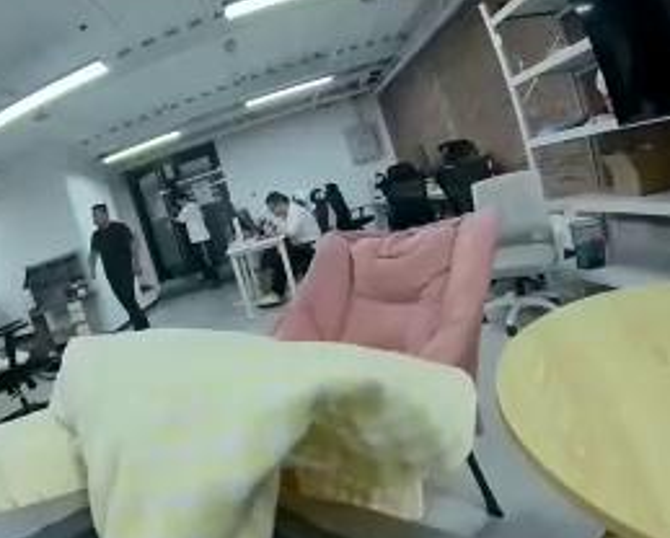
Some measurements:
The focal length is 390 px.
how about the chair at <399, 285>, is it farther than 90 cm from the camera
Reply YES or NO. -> YES.
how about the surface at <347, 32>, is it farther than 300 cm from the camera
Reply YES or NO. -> YES.
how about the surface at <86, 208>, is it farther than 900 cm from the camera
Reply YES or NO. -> NO.
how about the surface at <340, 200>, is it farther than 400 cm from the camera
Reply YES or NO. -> YES.
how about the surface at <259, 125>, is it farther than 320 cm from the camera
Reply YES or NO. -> YES.
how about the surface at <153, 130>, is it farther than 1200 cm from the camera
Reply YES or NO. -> NO.
